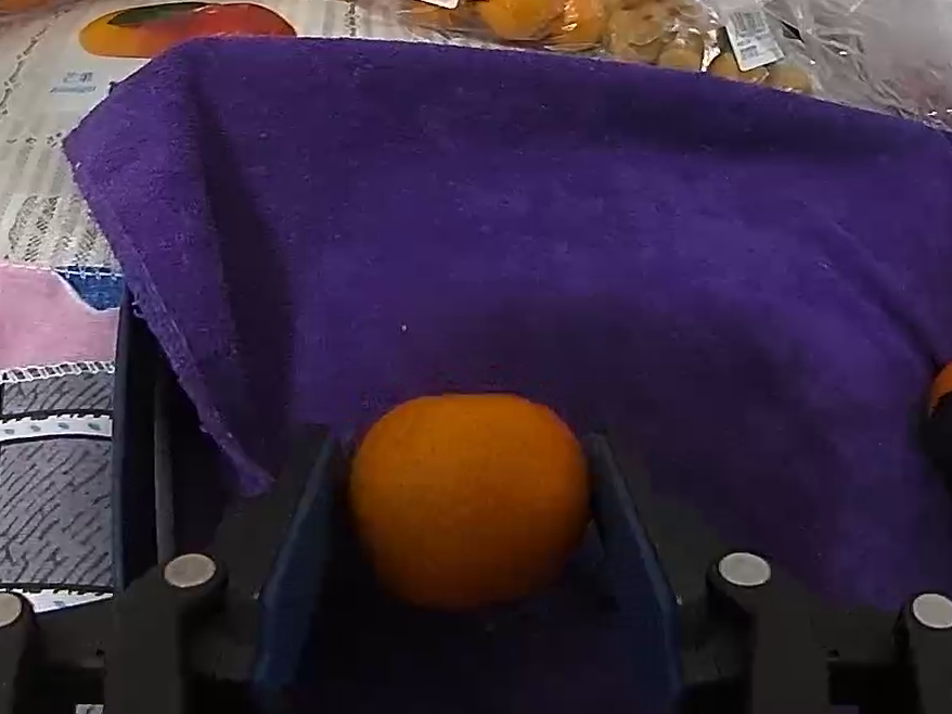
Before I do anything, I need to know how wide the large orange @ (467, 492) is. No need to be exact. Don't use digits.
=> Four centimetres.
distance from camera to the large orange @ (467, 492)? No need to be exact. Don't use digits.
=> Ten centimetres.
